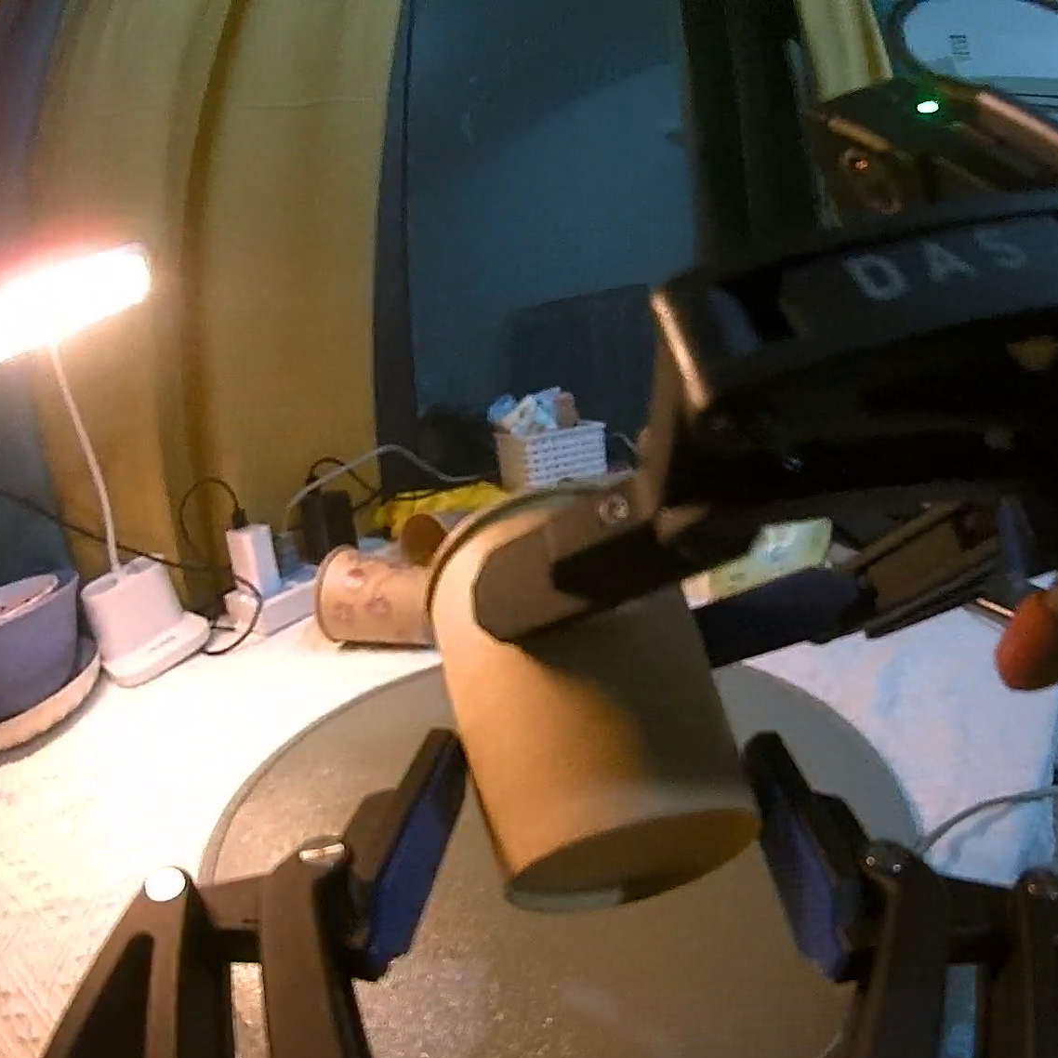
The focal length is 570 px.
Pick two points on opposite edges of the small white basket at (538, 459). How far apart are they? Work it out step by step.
Real size ~ 11.9 cm
Edges: (500, 463), (605, 447)
Size in pixels = sqrt((605 - 500)**2 + (463 - 447)**2) = 106 px
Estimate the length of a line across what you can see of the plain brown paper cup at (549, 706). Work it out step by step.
Real size ~ 5.1 cm
Edges: (460, 734), (706, 659)
Size in pixels = sqrt((706 - 460)**2 + (734 - 659)**2) = 257 px
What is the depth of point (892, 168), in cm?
7.8
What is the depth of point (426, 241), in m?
0.576
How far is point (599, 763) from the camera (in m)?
0.092
